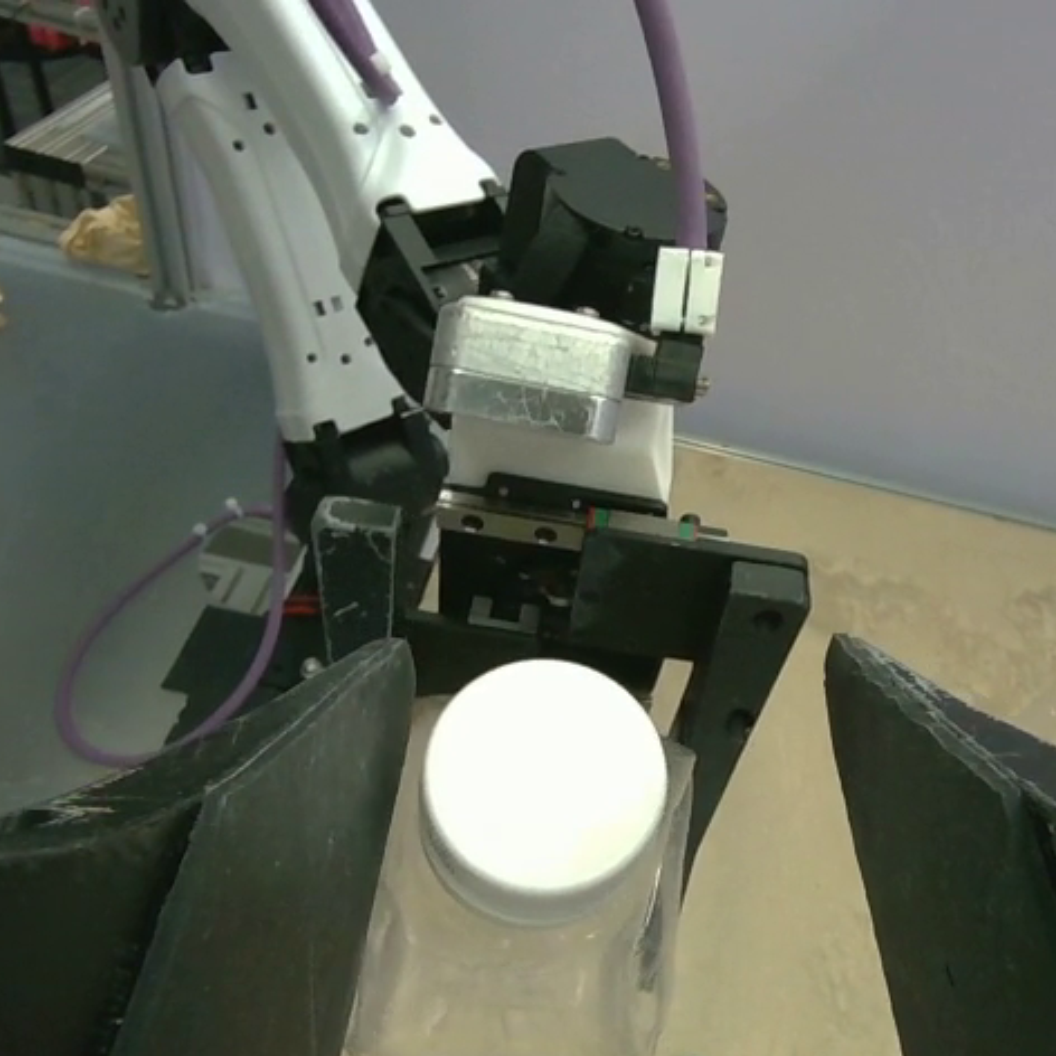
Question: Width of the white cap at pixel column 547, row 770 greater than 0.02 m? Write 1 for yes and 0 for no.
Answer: 1

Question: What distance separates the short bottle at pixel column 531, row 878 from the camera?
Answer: Its depth is about 0.129 m.

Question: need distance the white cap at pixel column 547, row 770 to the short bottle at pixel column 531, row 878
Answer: Straight line: 0.017 m.

